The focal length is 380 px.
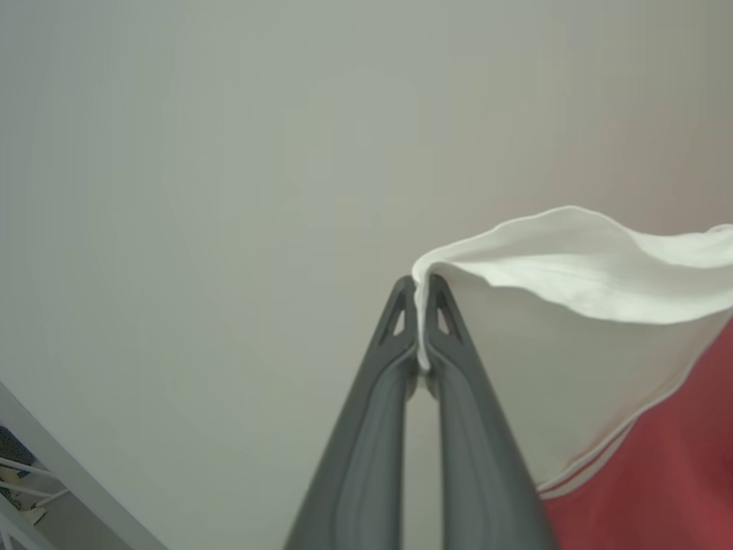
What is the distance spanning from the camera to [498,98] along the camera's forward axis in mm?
307

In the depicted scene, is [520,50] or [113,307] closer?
[520,50]

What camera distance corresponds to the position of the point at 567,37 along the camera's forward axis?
293mm

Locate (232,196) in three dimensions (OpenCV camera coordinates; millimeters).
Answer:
(-113, -67, 325)

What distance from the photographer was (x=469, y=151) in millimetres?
321

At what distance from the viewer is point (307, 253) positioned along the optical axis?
34.0 centimetres

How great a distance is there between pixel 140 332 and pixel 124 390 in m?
0.074

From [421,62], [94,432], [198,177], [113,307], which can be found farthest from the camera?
[94,432]

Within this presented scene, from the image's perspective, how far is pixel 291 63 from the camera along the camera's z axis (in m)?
0.292

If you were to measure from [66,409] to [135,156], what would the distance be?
292 millimetres

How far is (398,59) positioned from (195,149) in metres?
0.182

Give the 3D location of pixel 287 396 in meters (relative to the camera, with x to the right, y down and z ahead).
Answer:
(-0.078, 0.121, 0.385)

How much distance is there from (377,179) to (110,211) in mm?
228

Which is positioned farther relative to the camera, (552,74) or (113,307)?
(113,307)

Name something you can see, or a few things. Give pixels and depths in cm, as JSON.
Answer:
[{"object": "pale wall", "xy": [223, 153], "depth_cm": 31.5}]

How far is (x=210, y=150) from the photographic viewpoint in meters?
0.315

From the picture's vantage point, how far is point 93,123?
312 mm

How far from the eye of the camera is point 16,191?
1.101ft
